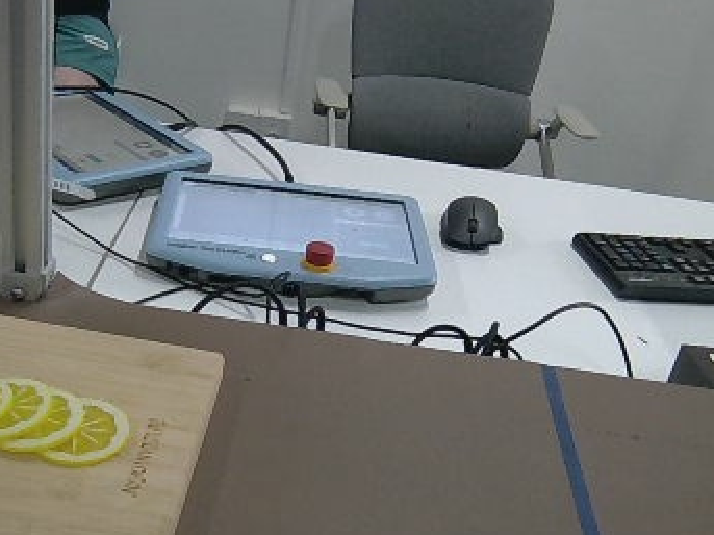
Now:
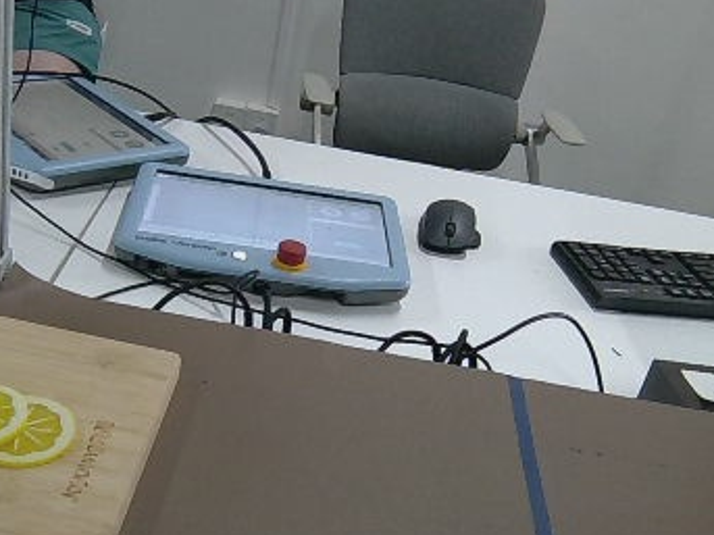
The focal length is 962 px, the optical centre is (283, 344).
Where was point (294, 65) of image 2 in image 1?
[306, 70]
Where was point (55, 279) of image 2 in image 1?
[92, 287]
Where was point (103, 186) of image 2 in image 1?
[129, 196]
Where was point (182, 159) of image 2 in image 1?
[205, 166]
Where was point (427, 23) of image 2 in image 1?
[437, 24]
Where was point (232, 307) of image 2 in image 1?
[265, 308]
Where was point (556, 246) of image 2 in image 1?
[578, 238]
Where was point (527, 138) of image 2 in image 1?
[540, 133]
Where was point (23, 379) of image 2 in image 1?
[76, 383]
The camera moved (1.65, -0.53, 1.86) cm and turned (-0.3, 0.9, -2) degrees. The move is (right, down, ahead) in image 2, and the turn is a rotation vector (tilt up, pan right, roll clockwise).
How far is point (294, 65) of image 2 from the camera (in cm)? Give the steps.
Match in image 1: (306, 70)
Lens distortion: small
With the camera's turn undone = (306, 70) rotated by (0.3, -0.9, 2) degrees = (301, 65)
Parallax in x = 301 - 294 = 7 px, too small to triangulate
Depth ≈ 250.7 cm
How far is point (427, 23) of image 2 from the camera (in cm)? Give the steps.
Match in image 1: (437, 24)
Lens distortion: small
With the camera's turn undone = (437, 24) rotated by (0.3, -0.9, 2) degrees = (433, 25)
Parallax in x = 433 - 427 = 6 px, too small to triangulate
Depth ≈ 208.1 cm
